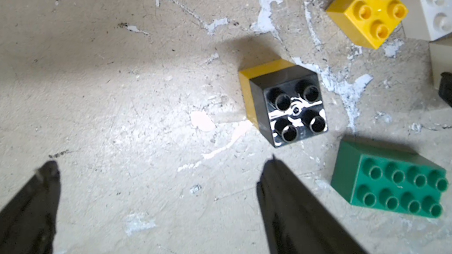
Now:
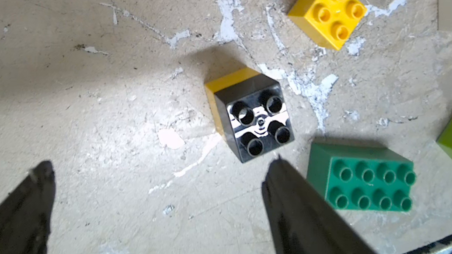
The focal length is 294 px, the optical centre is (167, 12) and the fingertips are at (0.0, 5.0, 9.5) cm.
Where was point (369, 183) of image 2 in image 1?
[398, 185]
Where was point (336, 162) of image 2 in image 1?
[366, 160]
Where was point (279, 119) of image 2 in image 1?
[314, 109]
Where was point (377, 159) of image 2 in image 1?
[408, 162]
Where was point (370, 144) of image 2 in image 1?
[400, 148]
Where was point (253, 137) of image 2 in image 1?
[288, 123]
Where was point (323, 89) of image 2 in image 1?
[356, 88]
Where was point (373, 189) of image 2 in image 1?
[402, 191]
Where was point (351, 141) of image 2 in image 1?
[381, 143]
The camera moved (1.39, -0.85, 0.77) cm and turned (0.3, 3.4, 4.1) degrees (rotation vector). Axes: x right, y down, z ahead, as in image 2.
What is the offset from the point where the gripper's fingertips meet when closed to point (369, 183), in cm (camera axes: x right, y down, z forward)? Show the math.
Match in image 1: (398, 185)
Lens distortion: small
Without the rotation = (398, 185) rotated by (-0.3, -3.4, -4.1) degrees = (383, 164)
Shift in y = 164 − 183 = -19 px
Pixels from centre = 164 − 12 = 152 px
Depth = (focal length × move down − pixels from centre × move ahead) / shift = (294 × (-0.85) − 152 × 0.77) / (-19) = (-249.9 − 117.04) / (-19) = -366.94 / (-19) = 19.3 cm
Right of the camera ≈ 13.3 cm
Down from the camera ≈ 10.5 cm
Offset = (right, down, depth) − fingertips = (13.3, 10.5, 19.3) − (0.0, 5.0, 9.5) = (13.3, 5.5, 9.8) cm
Between the fingers? no
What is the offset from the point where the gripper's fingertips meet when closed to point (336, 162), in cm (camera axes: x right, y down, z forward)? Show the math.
Match in image 1: (366, 160)
Lens distortion: small
Without the rotation = (366, 160) rotated by (-0.3, -3.4, -4.1) degrees = (352, 143)
Shift in y = 143 − 162 = -19 px
Pixels from centre = 143 − 12 = 131 px
Depth = (focal length × move down − pixels from centre × move ahead) / shift = (294 × (-0.85) − 131 × 0.77) / (-19) = (-249.9 − 100.87) / (-19) = -350.77 / (-19) = 18.5 cm
Right of the camera ≈ 10.6 cm
Down from the camera ≈ 8.9 cm
Offset = (right, down, depth) − fingertips = (10.6, 8.9, 18.5) − (0.0, 5.0, 9.5) = (10.6, 3.9, 9.0) cm
Between the fingers? no
